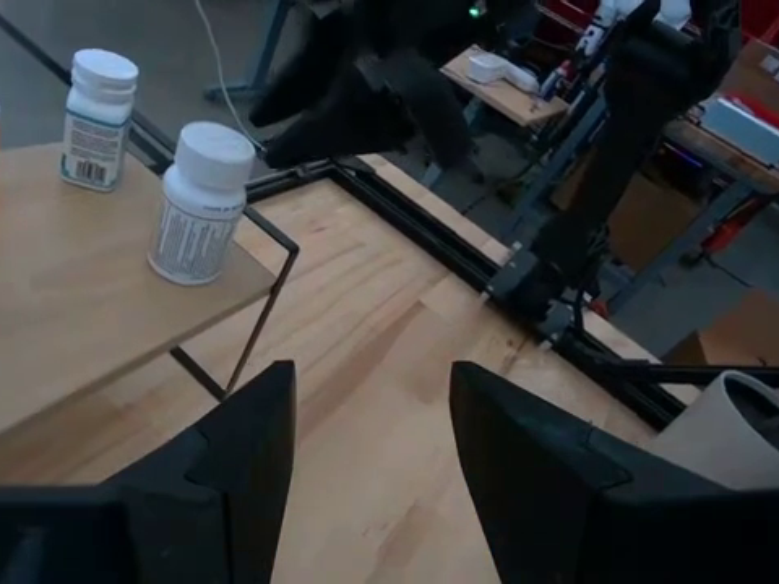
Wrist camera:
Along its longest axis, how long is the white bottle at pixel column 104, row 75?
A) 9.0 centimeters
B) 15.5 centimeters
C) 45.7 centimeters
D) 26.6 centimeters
A) 9.0 centimeters
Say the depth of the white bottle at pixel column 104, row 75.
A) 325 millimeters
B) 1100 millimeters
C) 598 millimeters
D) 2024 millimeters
A) 325 millimeters
